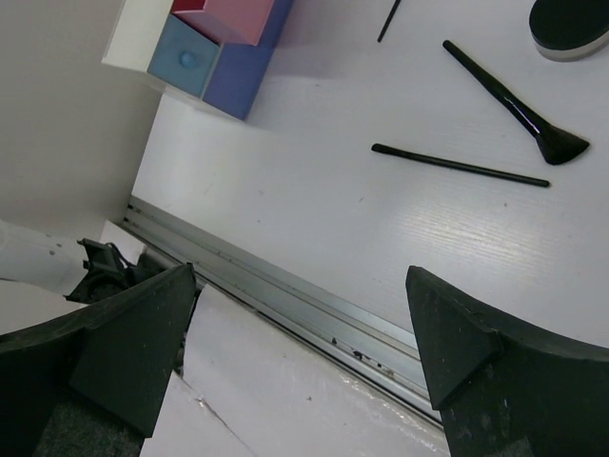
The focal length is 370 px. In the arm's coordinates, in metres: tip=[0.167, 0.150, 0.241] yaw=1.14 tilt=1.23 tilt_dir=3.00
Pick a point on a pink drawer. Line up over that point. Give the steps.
Pink drawer: pixel (226, 21)
Where the gripper would land: (476, 300)
Gap right in the picture ≈ -0.197 m
Gap up in the picture ≈ 0.311 m
Picture right, in the arm's axes = (cos(yaw), sin(yaw)) = (cos(1.14), sin(1.14)) = (0.418, 0.909)
Picture up, in the arm's axes = (-sin(yaw), cos(yaw)) = (-0.909, 0.418)
Move = gap right * picture right + gap up * picture up = -0.197 * (0.418, 0.909) + 0.311 * (-0.909, 0.418) = (-0.365, -0.049) m
Target = tip + move = (0.167, 0.150) + (-0.365, -0.049) = (-0.198, 0.101) m
Length of the move = sqrt((-0.365)^2 + (-0.049)^2) = 0.368 m
Lined up to begin with (within 0.02 m)? 0.368 >= 0.02, so no
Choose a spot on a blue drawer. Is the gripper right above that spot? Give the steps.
Blue drawer: pixel (185, 56)
Where the gripper would land: (476, 300)
Gap right in the picture ≈ -0.282 m
Gap up in the picture ≈ 0.309 m
Picture right, in the arm's axes = (cos(yaw), sin(yaw)) = (cos(1.14), sin(1.14)) = (0.418, 0.909)
Picture up, in the arm's axes = (-sin(yaw), cos(yaw)) = (-0.909, 0.418)
Move = gap right * picture right + gap up * picture up = -0.282 * (0.418, 0.909) + 0.309 * (-0.909, 0.418) = (-0.399, -0.127) m
Target = tip + move = (0.167, 0.150) + (-0.399, -0.127) = (-0.232, 0.023) m
Length of the move = sqrt((-0.399)^2 + (-0.127)^2) = 0.419 m
Lined up (within 0.02 m)? 0.419 >= 0.02, so no
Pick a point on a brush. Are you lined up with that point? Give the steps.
Brush: pixel (559, 145)
Where the gripper would land: (476, 300)
Gap right in the picture ≈ 0.079 m
Gap up in the picture ≈ 0.119 m
Picture right, in the arm's axes = (cos(yaw), sin(yaw)) = (cos(1.14), sin(1.14)) = (0.418, 0.909)
Picture up, in the arm's axes = (-sin(yaw), cos(yaw)) = (-0.909, 0.418)
Move = gap right * picture right + gap up * picture up = 0.079 * (0.418, 0.909) + 0.119 * (-0.909, 0.418) = (-0.075, 0.122) m
Target = tip + move = (0.167, 0.150) + (-0.075, 0.122) = (0.092, 0.272) m
Length of the move = sqrt((-0.075)^2 + 0.122^2) = 0.143 m
Lined up (within 0.02 m)? 0.143 >= 0.02, so no
